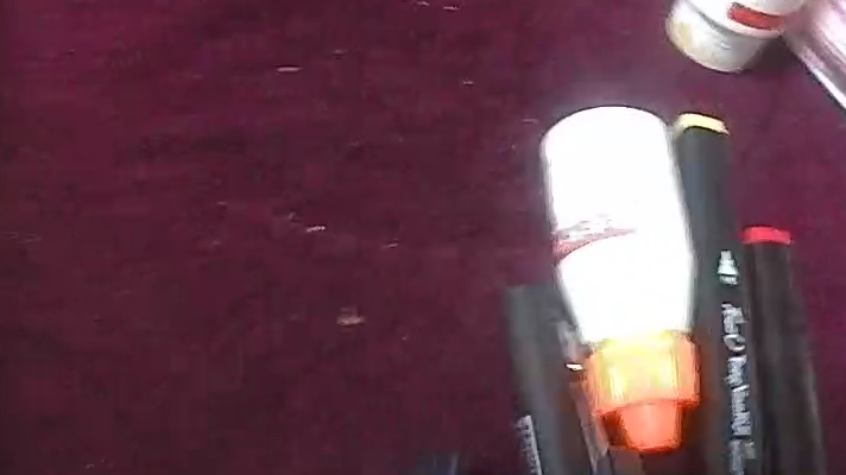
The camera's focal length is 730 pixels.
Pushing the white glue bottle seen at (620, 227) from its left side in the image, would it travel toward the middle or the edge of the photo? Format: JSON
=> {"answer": "the edge"}
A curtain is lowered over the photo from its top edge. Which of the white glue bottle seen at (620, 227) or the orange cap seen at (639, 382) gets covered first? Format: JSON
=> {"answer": "the white glue bottle"}
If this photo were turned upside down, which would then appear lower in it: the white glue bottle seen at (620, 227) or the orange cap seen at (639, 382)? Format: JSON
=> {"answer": "the white glue bottle"}
